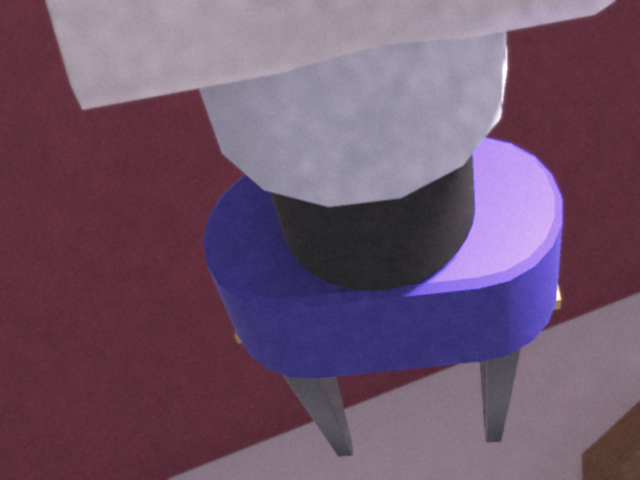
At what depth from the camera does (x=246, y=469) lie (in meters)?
2.473

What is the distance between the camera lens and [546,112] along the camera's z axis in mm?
2661

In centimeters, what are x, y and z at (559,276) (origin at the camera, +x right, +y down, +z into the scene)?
(68.3, 10.4, 286.2)

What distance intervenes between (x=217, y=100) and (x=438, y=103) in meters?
0.044

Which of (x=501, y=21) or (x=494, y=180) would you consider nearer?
(x=501, y=21)

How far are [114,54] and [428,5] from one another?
0.049m

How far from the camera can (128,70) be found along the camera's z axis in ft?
0.503

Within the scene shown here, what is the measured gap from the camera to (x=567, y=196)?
2784 millimetres

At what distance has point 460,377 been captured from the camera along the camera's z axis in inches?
107.40

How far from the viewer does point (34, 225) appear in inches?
84.09

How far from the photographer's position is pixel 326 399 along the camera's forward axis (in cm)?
32.4

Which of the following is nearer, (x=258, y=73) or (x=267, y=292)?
(x=258, y=73)

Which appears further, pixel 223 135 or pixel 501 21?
pixel 223 135

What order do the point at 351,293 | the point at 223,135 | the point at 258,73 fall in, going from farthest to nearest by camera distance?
the point at 351,293 → the point at 223,135 → the point at 258,73

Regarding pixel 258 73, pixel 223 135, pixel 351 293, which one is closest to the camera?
pixel 258 73

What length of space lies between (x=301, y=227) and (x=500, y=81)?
0.060m

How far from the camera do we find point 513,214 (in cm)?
26.0

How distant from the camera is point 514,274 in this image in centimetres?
25.1

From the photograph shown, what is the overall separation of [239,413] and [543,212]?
2314mm

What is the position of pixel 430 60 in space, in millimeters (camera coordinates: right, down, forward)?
(20, -32, 182)

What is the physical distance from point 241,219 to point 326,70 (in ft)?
0.333

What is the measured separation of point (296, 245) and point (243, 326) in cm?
3.8

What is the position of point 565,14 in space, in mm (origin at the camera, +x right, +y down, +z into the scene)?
(44, -41, 181)
